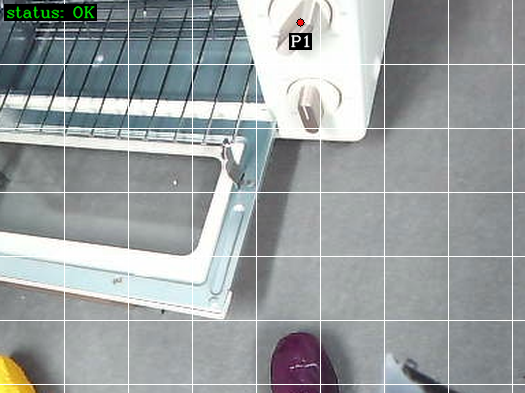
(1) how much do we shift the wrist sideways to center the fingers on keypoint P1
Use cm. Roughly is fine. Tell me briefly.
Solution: About 7 cm right, I think.
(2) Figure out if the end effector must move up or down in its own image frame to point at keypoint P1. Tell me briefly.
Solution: Up in the wrist-cam view.
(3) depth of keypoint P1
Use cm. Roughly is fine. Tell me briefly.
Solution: It's roughly 35 cm from the lens.
